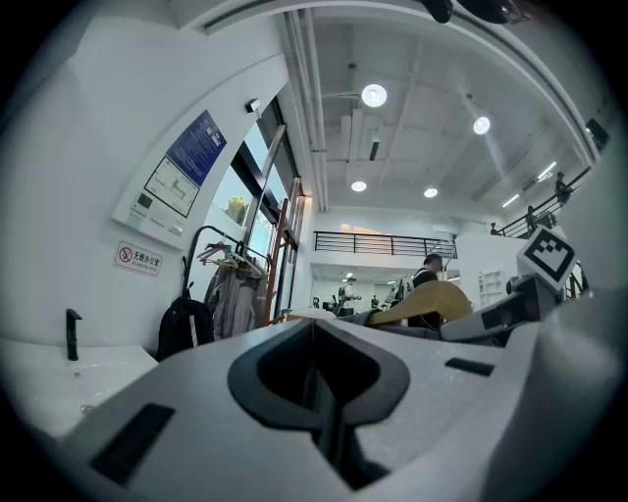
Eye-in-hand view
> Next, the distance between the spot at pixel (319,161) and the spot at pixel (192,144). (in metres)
Close to 3.73 metres.
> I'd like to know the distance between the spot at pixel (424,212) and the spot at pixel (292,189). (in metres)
roughly 5.19 metres
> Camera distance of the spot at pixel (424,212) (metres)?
5.08 metres or so.
